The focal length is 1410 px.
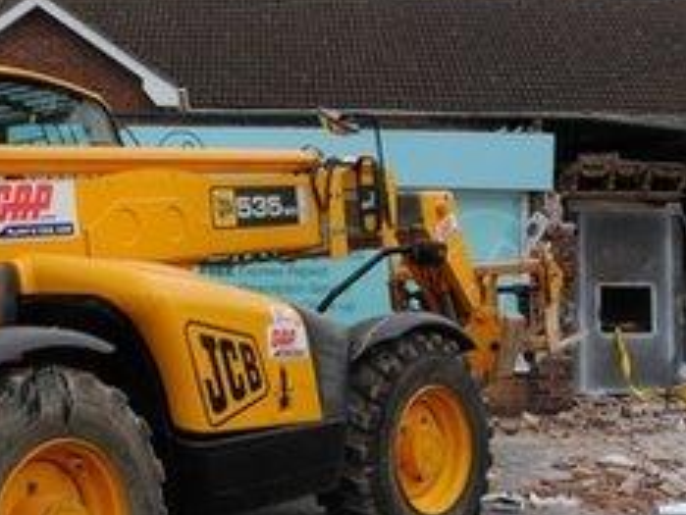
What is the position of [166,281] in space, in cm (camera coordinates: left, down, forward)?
(70, 9, 563)

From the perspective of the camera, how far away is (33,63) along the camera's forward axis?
80.3 ft

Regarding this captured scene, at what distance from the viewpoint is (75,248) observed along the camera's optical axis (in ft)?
19.1

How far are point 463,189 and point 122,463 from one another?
30.8 feet

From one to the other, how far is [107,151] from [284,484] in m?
1.62

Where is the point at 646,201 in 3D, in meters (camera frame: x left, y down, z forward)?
(-3.32, -0.61, 15.36)

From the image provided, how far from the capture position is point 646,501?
9065 mm

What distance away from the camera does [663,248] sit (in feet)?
51.1

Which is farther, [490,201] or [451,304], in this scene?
[490,201]

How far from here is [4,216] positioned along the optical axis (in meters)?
5.53

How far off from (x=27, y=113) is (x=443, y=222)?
304cm

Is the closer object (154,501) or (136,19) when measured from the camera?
(154,501)

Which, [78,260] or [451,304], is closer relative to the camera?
[78,260]

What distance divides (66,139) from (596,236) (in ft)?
32.3

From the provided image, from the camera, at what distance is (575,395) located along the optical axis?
14.9 m

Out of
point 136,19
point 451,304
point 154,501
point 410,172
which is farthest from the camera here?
point 136,19

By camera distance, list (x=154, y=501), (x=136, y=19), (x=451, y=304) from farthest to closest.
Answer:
1. (x=136, y=19)
2. (x=451, y=304)
3. (x=154, y=501)

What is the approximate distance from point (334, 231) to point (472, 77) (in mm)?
20750

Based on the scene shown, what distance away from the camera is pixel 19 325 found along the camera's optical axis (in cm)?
536

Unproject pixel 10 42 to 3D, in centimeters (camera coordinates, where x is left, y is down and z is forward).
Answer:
(573, -369, 2479)

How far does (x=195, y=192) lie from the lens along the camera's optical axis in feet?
21.4

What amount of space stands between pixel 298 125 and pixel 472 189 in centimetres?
187

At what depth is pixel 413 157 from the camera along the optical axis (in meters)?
14.0
